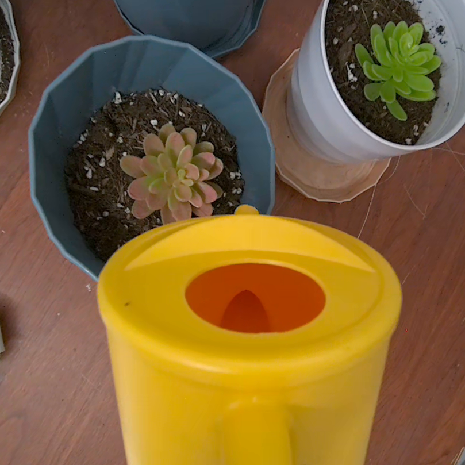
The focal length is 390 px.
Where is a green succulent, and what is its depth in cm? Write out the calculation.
Pixel: (407, 58)
Endpoints: (367, 77), (441, 61)
Span in pixels = sqrt((441 - 367)**2 + (77 - 61)**2) = 76 px
True span ~ 5.7 cm
Depth = focal length * true span / span in pixels = 390 * 5.7 / 76 = 29.2 cm
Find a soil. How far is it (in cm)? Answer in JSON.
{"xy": [131, 115], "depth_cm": 26.0}
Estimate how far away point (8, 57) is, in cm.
30.3
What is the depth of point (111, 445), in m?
0.35
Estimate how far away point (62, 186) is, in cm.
24.8
